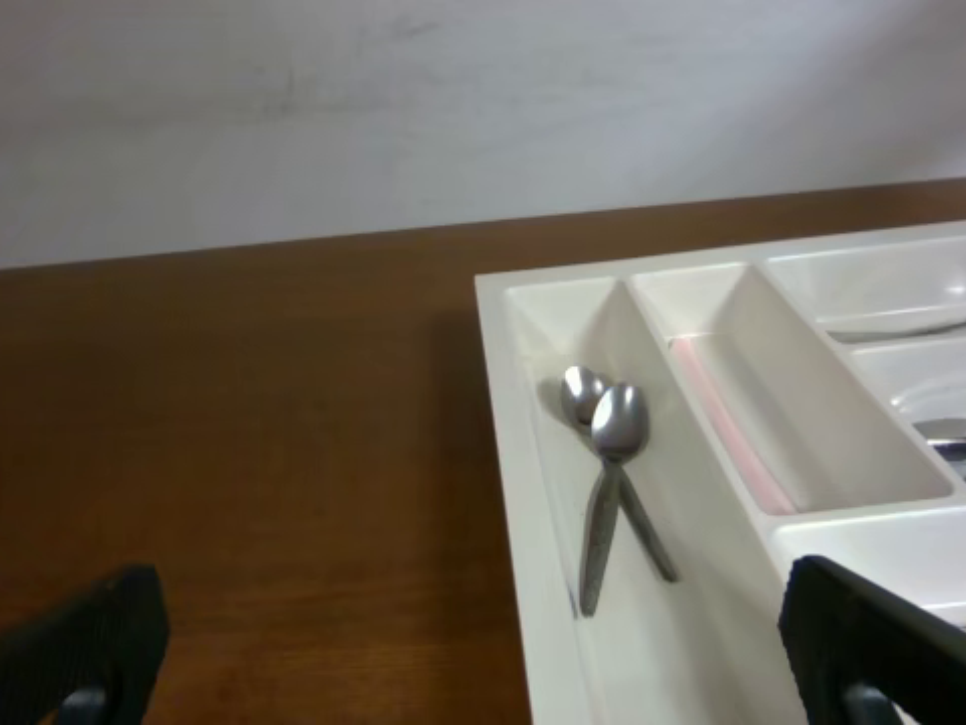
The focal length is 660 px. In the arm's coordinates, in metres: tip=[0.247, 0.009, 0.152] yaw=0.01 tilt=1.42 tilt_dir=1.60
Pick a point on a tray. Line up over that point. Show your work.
Tray: pixel (787, 409)
Going straight down, the gripper lands: below the image
Error right in the image ≈ 0.155 m
Error up in the image ≈ 0.221 m
Image right, in the arm's axes = (cos(yaw), sin(yaw)) = (cos(0.01), sin(0.01)) = (1.000, 0.010)
Image up, in the arm's axes = (-sin(yaw), cos(yaw)) = (-0.010, 1.000)
Move = error right · image right + error up · image up = 0.155 · (1.000, 0.010) + 0.221 · (-0.010, 1.000) = (0.153, 0.223) m
New position = tip + move = (0.247, 0.009) + (0.153, 0.223) = (0.400, 0.232) m
Distance to move = √(0.153² + 0.223²) = 0.270 m
Lined up to begin with (within 0.02 m)? 0.270 ≥ 0.02, so no
